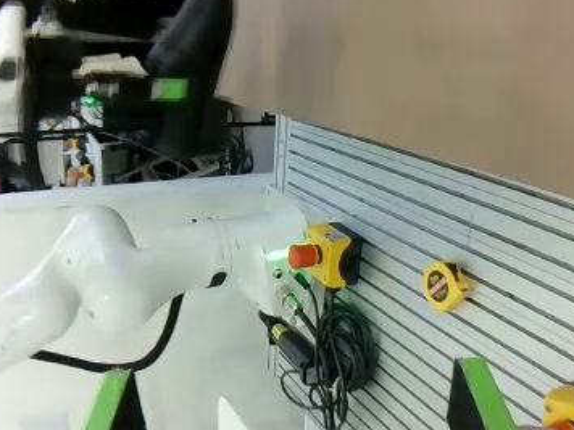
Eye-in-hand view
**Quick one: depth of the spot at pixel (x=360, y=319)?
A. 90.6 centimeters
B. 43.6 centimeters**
A.

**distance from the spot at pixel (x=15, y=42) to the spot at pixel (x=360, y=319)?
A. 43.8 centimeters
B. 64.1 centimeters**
B.

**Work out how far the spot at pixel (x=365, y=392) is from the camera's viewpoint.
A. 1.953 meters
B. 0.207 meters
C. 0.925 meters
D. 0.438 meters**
C.

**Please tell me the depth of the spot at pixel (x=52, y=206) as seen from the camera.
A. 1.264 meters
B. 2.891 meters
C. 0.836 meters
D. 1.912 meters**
D.

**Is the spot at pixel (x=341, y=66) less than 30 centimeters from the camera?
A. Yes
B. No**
B.

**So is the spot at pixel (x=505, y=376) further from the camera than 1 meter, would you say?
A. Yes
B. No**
B.

